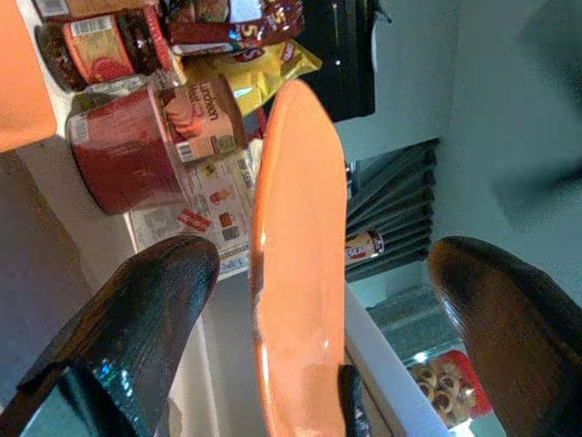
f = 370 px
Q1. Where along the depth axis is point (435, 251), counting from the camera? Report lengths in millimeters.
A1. 101 mm

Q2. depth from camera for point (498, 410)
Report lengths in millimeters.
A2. 75 mm

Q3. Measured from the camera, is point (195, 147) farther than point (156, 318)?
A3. yes

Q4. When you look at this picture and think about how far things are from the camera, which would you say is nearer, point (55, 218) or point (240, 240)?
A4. point (55, 218)

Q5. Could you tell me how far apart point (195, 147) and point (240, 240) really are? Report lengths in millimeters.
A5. 117 mm

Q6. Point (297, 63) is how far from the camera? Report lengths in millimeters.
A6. 464 mm

